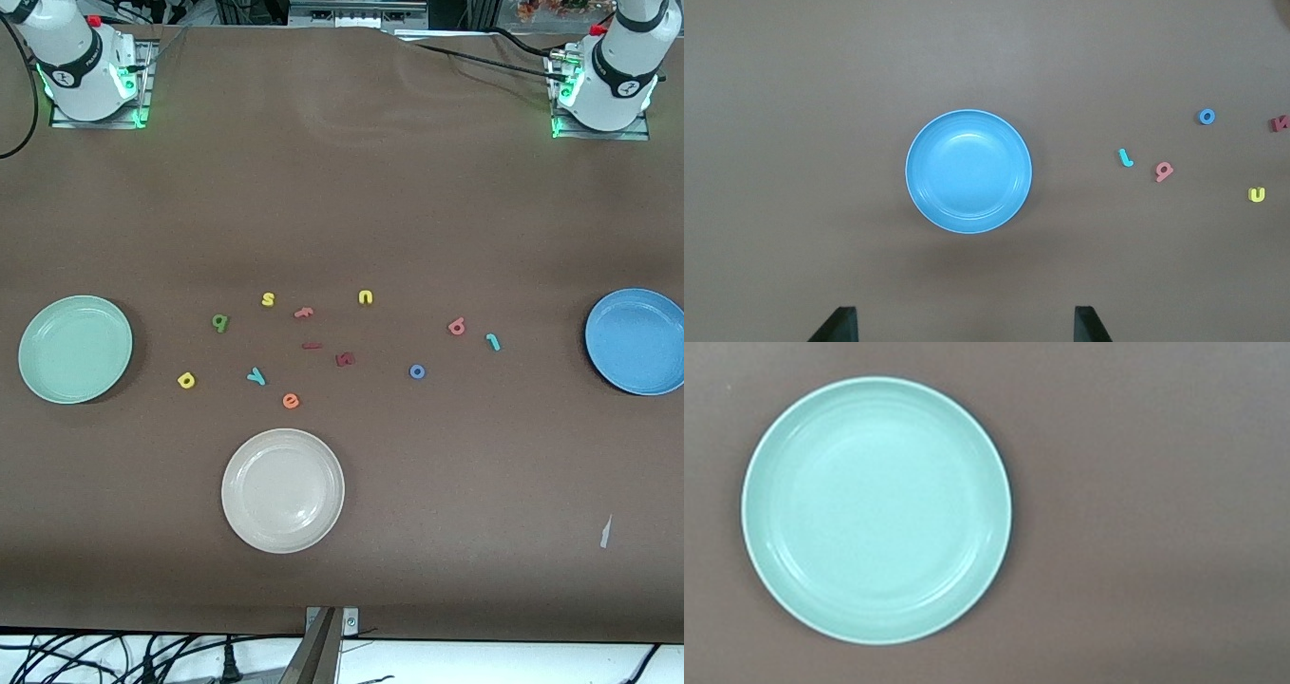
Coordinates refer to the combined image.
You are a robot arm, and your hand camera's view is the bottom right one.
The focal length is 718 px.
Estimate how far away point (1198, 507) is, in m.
0.55
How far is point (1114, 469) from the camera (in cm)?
54.5
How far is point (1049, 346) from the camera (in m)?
0.53
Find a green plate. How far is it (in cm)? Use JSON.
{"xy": [874, 507], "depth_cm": 54.8}
